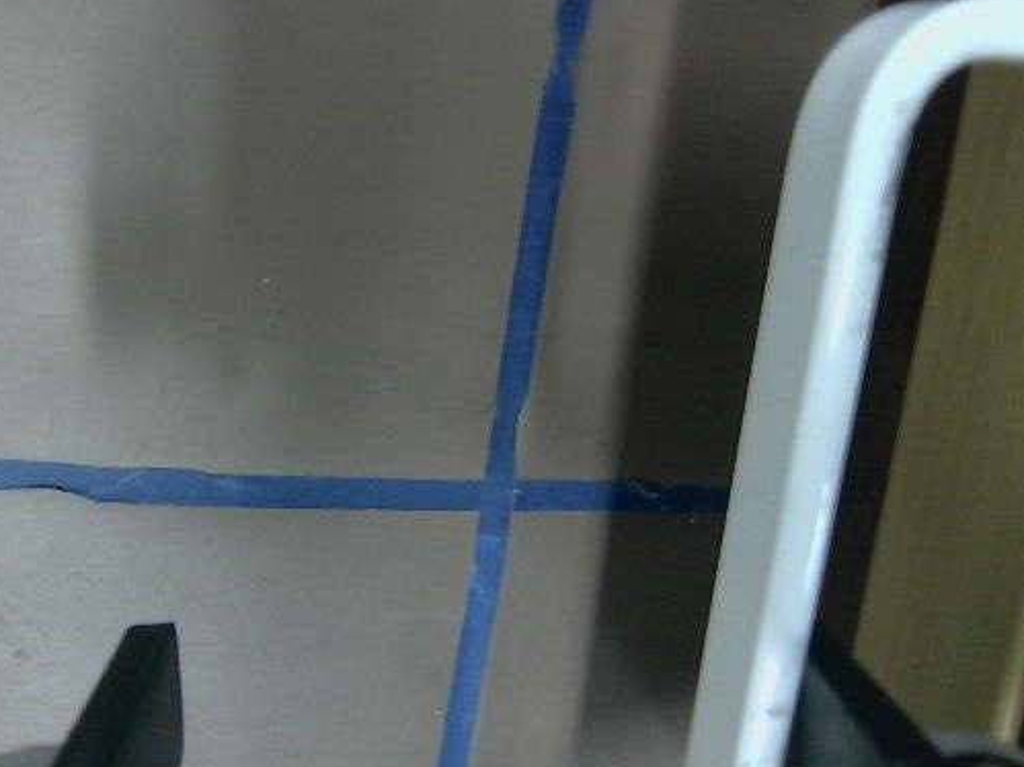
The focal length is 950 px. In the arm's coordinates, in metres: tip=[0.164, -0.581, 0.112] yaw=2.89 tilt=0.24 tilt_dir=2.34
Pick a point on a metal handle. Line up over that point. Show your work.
Metal handle: at (803, 421)
Spot straight below the gripper: (345, 406)
Error right in the image ≈ 0.053 m
Error up in the image ≈ 0.038 m
Image right, in the arm's axes = (cos(yaw), sin(yaw)) = (cos(2.89), sin(2.89)) = (-0.969, 0.249)
Image up, in the arm's axes = (-sin(yaw), cos(yaw)) = (-0.249, -0.969)
Move = error right × image right + error up × image up = 0.053 × (-0.969, 0.249) + 0.038 × (-0.249, -0.969) = (-0.061, -0.024) m
Goal = tip + move = (0.164, -0.581) + (-0.061, -0.024) = (0.103, -0.605) m
Length of the move = √((-0.061)² + (-0.024)²) = 0.066 m
Lined up before the move (within 0.02 m)? 0.066 ≥ 0.02, so no
